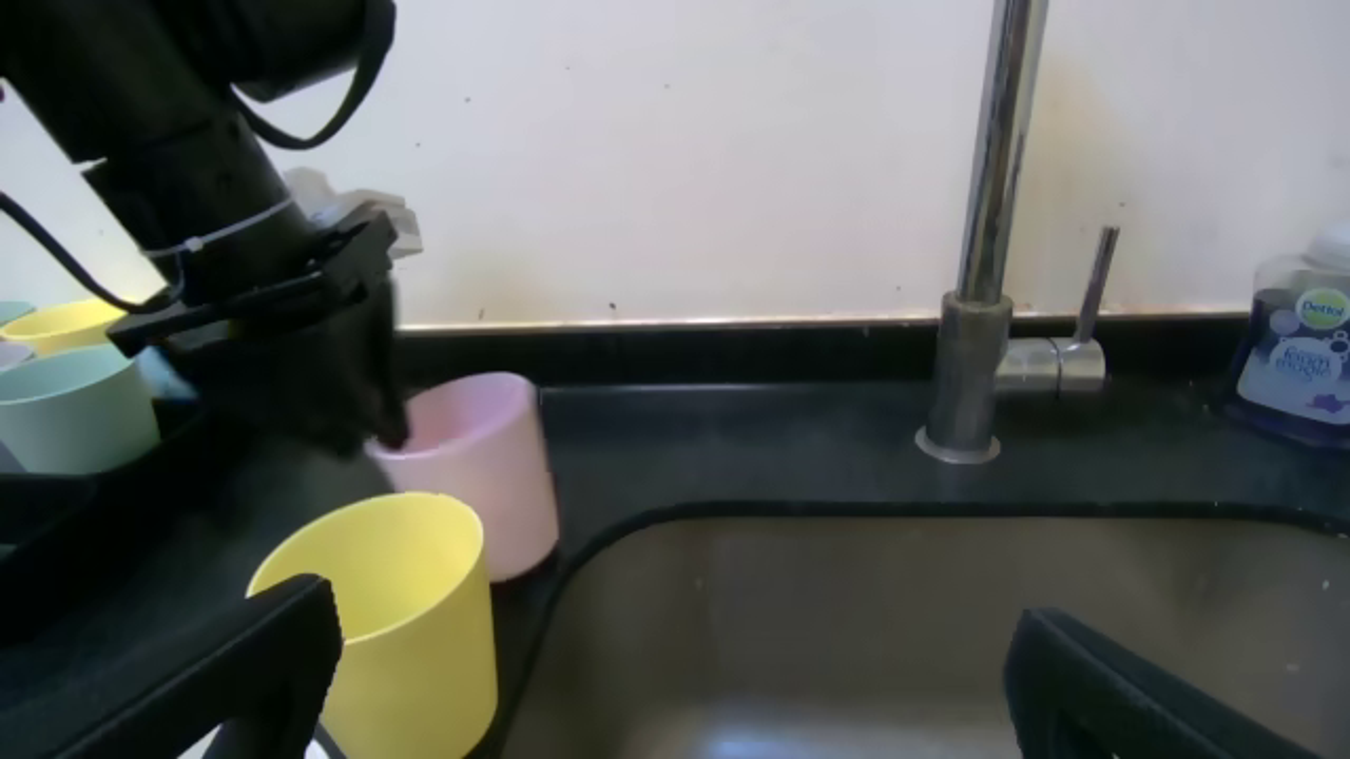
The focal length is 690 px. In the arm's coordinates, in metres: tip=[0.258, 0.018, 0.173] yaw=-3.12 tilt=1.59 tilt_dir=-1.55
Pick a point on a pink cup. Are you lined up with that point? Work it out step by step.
Pink cup: pixel (475, 464)
Spot straight below the gripper: below the picture
Offset right in the picture ≈ -0.098 m
Offset up in the picture ≈ 0.180 m
Picture right, in the arm's axes = (cos(yaw), sin(yaw)) = (cos(-3.12), sin(-3.12)) = (-1.000, -0.022)
Picture up, in the arm's axes = (-sin(yaw), cos(yaw)) = (0.022, -1.000)
Move = offset right * picture right + offset up * picture up = -0.098 * (-1.000, -0.022) + 0.180 * (0.022, -1.000) = (0.102, -0.178) m
Goal = tip + move = (0.258, 0.018) + (0.102, -0.178) = (0.360, -0.160) m
Distance to move = sqrt(0.102^2 + (-0.178)^2) = 0.205 m
Lined up (within 0.02 m)? 0.205 >= 0.02, so no
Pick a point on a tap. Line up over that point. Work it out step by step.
Tap: pixel (981, 275)
Spot straight below the gripper: below the picture
Offset right in the picture ≈ 0.167 m
Offset up in the picture ≈ 0.314 m
Picture right, in the arm's axes = (cos(yaw), sin(yaw)) = (cos(-3.12), sin(-3.12)) = (-1.000, -0.022)
Picture up, in the arm's axes = (-sin(yaw), cos(yaw)) = (0.022, -1.000)
Move = offset right * picture right + offset up * picture up = 0.167 * (-1.000, -0.022) + 0.314 * (0.022, -1.000) = (-0.160, -0.318) m
Goal = tip + move = (0.258, 0.018) + (-0.160, -0.318) = (0.098, -0.300) m
Distance to move = sqrt((-0.160)^2 + (-0.318)^2) = 0.356 m
Lined up before the move (within 0.02 m)? 0.356 >= 0.02, so no
